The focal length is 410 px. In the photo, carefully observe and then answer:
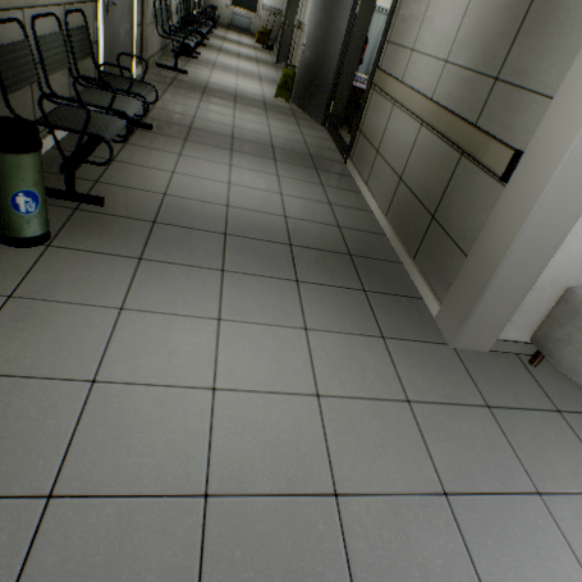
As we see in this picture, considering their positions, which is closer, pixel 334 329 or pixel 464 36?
pixel 334 329

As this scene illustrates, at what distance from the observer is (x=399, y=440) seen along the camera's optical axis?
1.89 metres

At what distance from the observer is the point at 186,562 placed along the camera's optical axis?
1325 millimetres

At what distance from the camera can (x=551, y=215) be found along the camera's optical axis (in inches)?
81.3

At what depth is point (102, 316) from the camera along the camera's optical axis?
2.14 meters

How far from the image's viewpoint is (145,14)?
640 centimetres

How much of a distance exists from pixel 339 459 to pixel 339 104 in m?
6.07

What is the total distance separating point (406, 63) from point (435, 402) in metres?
3.37

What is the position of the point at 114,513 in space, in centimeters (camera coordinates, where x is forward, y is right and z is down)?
(140, -58, 74)

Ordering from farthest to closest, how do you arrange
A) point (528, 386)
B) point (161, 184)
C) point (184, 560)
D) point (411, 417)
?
point (161, 184), point (528, 386), point (411, 417), point (184, 560)

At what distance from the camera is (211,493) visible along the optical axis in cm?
152

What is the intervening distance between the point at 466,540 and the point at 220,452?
104 centimetres

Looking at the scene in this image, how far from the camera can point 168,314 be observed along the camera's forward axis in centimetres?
226

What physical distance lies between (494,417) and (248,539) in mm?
1465

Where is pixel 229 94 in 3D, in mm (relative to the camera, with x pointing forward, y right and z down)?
(7111, -1020, -3350)

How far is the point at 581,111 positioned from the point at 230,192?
2.71 metres

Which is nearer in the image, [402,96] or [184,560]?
[184,560]

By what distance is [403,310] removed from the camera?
111 inches

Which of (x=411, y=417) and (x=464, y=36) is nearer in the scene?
(x=411, y=417)

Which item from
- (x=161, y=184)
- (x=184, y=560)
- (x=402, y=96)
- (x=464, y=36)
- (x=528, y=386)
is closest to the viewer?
(x=184, y=560)

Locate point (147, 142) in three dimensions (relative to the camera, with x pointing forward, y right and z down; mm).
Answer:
(4280, -1432, -1497)

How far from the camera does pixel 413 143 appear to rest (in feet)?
11.7

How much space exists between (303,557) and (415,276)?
2262 mm
